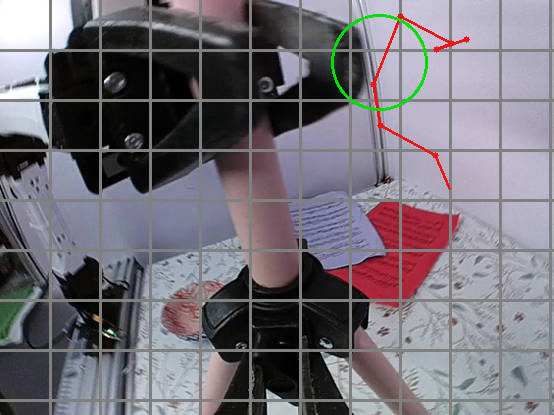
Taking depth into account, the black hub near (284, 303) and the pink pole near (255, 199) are 36 millimetres apart.
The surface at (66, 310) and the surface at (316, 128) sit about 768 millimetres from each other.
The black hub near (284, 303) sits 94 millimetres from the camera.
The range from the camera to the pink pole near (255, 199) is 83 millimetres.
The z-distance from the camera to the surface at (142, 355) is 412 millimetres.
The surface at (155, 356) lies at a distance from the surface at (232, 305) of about 417 millimetres.
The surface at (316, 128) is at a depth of 732 millimetres.
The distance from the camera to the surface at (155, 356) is 408 millimetres.
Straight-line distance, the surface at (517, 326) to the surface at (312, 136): 615 millimetres.
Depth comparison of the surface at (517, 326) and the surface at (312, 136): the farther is the surface at (312, 136).
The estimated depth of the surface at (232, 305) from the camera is 98 millimetres.
